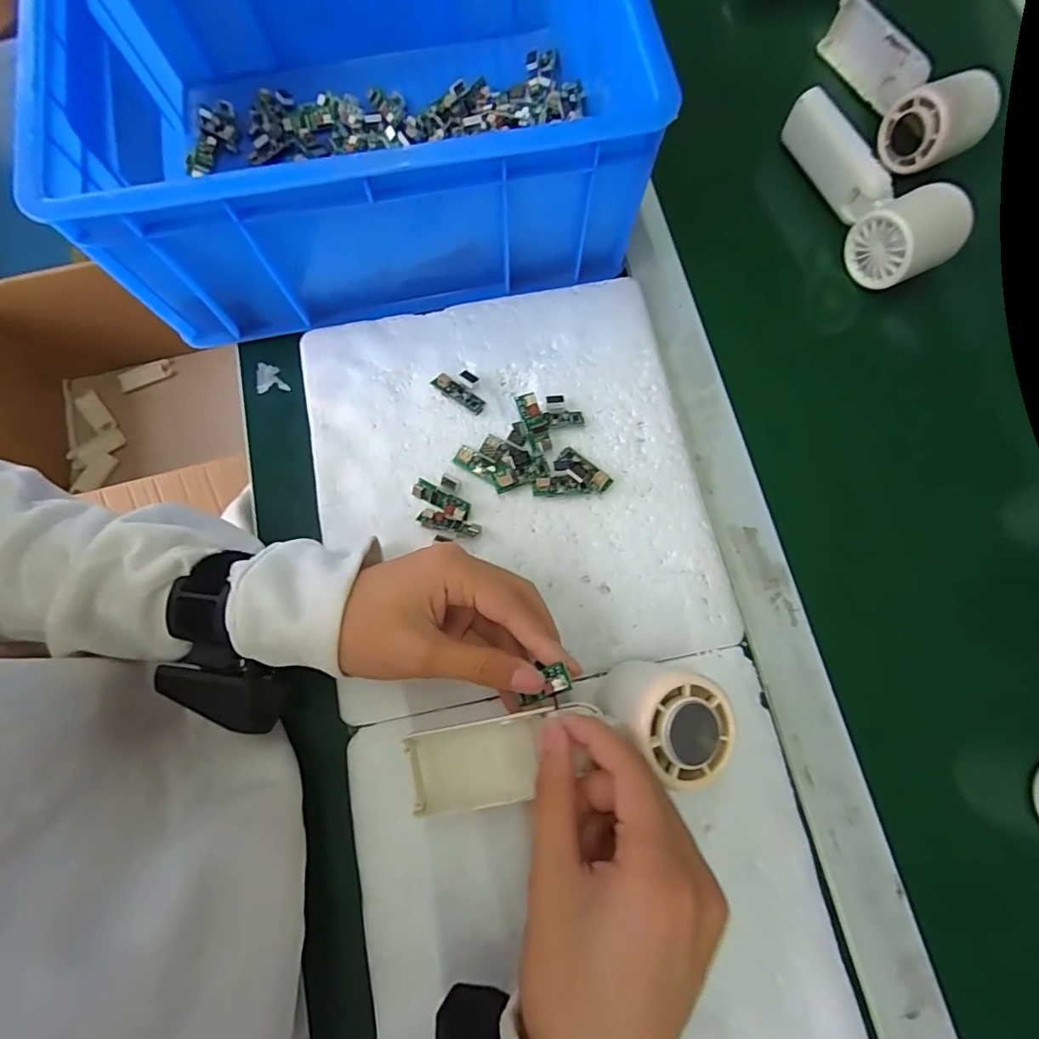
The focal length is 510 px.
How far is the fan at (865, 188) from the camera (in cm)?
38.4
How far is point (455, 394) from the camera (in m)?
0.344
